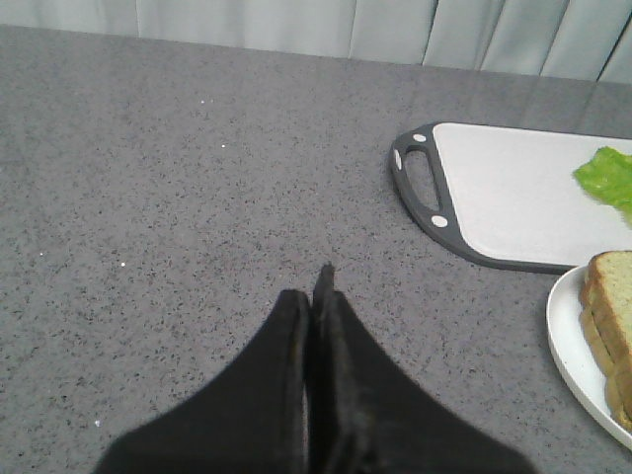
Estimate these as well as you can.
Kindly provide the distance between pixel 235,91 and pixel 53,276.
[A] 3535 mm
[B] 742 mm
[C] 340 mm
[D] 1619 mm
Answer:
C
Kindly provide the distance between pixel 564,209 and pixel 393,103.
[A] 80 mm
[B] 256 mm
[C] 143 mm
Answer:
B
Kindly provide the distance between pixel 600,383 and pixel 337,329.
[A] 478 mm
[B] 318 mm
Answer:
B
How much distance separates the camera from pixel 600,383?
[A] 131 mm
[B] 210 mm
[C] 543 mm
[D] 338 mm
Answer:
D
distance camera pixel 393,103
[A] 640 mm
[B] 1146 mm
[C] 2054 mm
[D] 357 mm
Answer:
A
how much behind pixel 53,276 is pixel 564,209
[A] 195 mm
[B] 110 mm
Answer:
B
